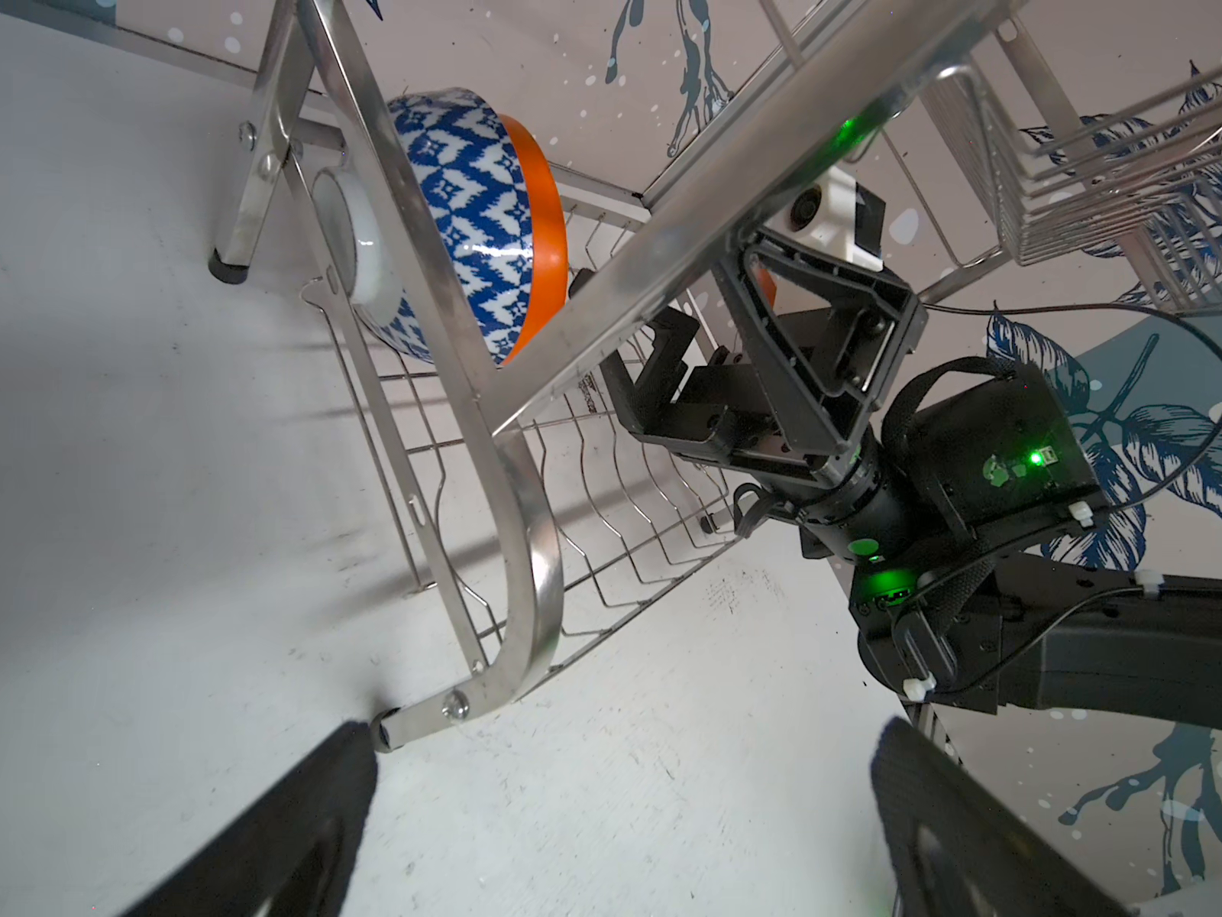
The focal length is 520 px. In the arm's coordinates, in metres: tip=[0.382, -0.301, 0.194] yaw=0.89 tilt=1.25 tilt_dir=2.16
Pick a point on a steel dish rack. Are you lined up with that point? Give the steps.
Steel dish rack: pixel (606, 517)
Where the gripper would land if it went straight down: (299, 823)
Offset right in the image ≈ 0.149 m
Offset up in the image ≈ 0.185 m
Image right, in the arm's axes = (cos(yaw), sin(yaw)) = (cos(0.89), sin(0.89)) = (0.629, 0.777)
Image up, in the arm's axes = (-sin(yaw), cos(yaw)) = (-0.777, 0.629)
Move = offset right × image right + offset up × image up = 0.149 × (0.629, 0.777) + 0.185 × (-0.777, 0.629) = (-0.050, 0.232) m
Target = tip + move = (0.382, -0.301) + (-0.050, 0.232) = (0.332, -0.069) m
Length of the move = √((-0.050)² + 0.232²) = 0.237 m
Lined up (within 0.02 m)? 0.237 ≥ 0.02, so no
